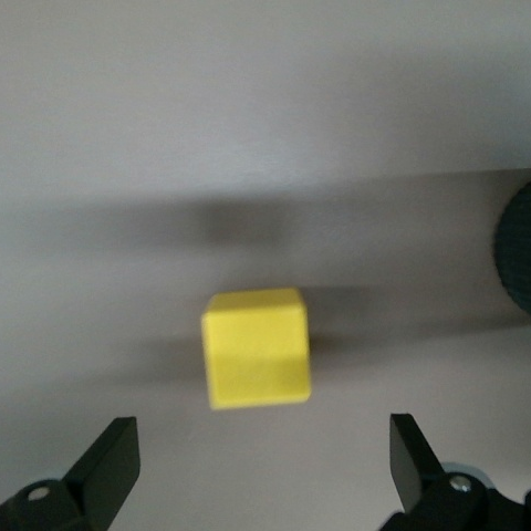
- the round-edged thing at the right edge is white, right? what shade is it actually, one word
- Black
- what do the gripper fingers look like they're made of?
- Black plastic or metal
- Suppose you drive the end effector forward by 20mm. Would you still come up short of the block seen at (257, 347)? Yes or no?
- yes
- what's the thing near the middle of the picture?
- A yellow block
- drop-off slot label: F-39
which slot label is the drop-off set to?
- The drop-off slot label is F-39.
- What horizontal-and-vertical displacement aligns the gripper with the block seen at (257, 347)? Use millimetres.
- left: 6mm and up: 14mm
